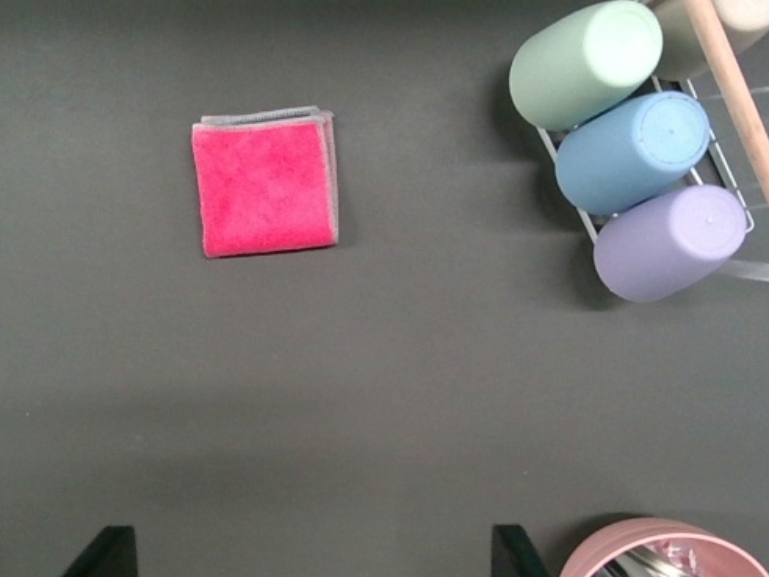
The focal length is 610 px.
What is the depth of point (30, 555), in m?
0.624
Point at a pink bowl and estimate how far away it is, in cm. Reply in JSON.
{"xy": [733, 573], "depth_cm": 55.2}
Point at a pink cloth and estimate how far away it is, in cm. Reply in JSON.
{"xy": [267, 173], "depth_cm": 53.5}
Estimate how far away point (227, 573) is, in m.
0.621
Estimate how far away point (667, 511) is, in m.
0.597
